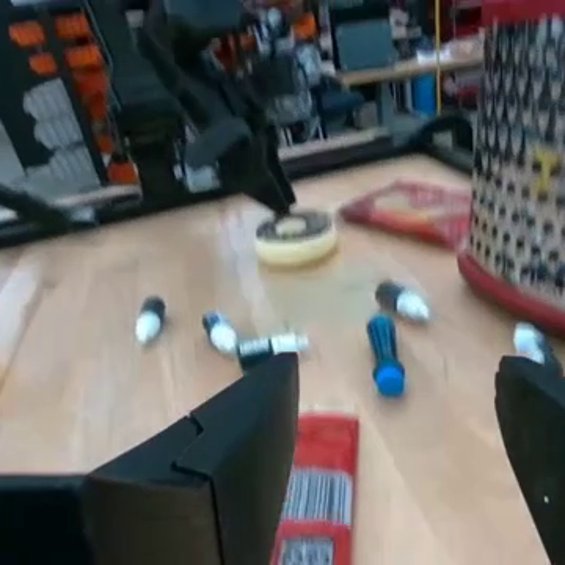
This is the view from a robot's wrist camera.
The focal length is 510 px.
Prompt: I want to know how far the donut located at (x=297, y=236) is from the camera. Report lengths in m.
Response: That's 0.473 m.

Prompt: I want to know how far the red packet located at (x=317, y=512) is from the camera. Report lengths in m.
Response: That's 0.227 m.

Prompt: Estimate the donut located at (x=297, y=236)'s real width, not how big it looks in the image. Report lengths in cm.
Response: About 7.7 cm across.

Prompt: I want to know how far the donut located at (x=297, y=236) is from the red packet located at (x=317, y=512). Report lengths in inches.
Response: About 11.4 in, straight-line.

